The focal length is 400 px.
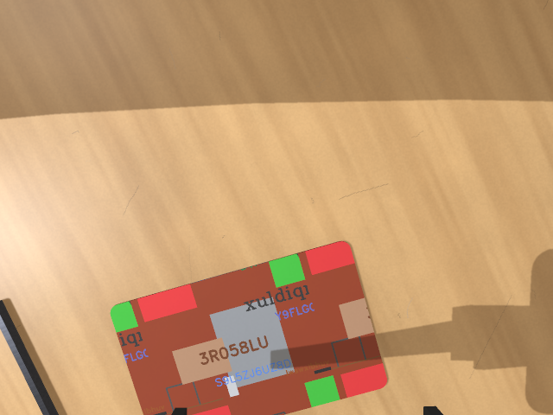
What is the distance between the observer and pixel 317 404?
14.2 cm

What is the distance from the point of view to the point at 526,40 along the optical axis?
131 mm

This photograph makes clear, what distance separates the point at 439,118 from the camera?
13.4cm

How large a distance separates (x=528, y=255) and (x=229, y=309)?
10.3 centimetres

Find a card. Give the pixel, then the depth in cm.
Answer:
[254,339], 14.0 cm

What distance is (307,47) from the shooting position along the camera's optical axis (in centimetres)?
13.2

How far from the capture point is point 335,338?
14.0cm

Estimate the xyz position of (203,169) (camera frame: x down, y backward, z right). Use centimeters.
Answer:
(-1.3, -13.6, -2.5)

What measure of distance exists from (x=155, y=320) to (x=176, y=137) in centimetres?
6.3

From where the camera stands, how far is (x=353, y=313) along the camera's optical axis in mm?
139

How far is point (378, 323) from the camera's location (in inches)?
5.51

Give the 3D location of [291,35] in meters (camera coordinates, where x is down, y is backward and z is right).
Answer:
(-0.056, -0.132, 0.005)

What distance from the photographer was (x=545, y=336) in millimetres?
140

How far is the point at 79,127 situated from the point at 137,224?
3.8 cm

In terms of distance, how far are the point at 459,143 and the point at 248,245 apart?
7.8 centimetres
